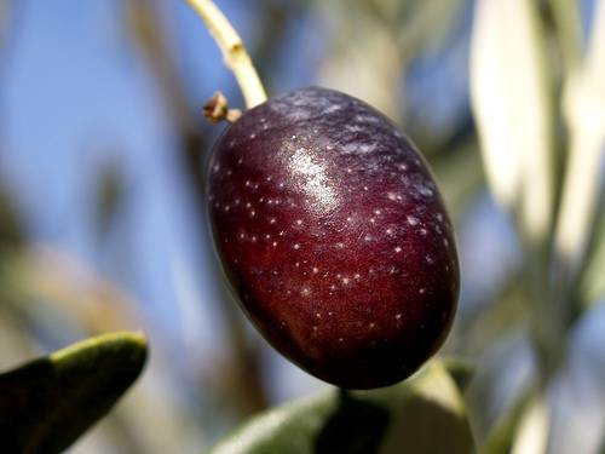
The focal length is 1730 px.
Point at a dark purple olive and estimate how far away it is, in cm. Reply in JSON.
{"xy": [333, 237], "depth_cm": 12.2}
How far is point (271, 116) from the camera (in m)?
0.130
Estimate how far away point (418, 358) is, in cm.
12.4
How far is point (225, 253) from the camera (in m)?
0.127
